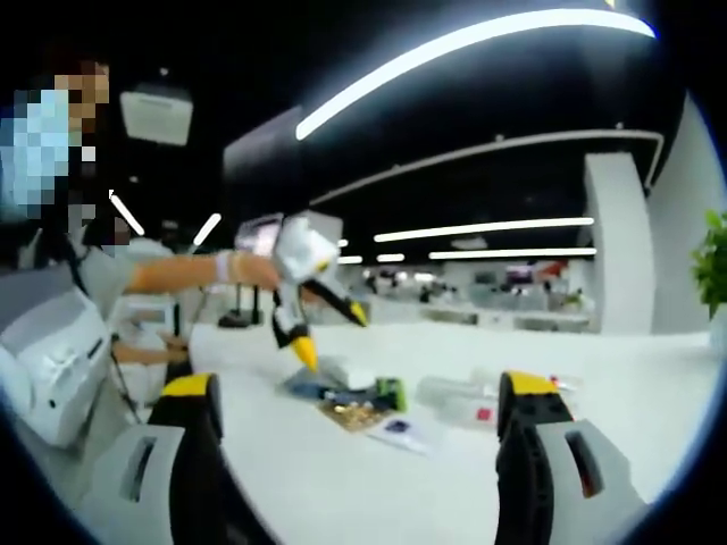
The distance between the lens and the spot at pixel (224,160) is 1112 millimeters.
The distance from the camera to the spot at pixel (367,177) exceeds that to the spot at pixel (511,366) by 3394 millimeters.
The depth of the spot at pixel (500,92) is 1608 millimeters.
